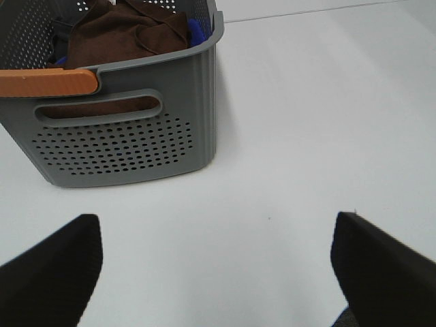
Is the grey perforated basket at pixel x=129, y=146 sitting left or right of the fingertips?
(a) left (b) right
a
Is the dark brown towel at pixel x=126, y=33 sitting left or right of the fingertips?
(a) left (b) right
a
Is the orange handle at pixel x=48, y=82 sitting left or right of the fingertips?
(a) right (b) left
b
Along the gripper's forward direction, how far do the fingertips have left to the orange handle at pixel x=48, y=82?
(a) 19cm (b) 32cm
a
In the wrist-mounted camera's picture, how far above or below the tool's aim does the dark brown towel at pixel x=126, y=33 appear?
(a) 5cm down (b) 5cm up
b
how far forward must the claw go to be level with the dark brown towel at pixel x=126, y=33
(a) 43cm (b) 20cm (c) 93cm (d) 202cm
a
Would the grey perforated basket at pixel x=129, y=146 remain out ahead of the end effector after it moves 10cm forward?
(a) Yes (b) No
a
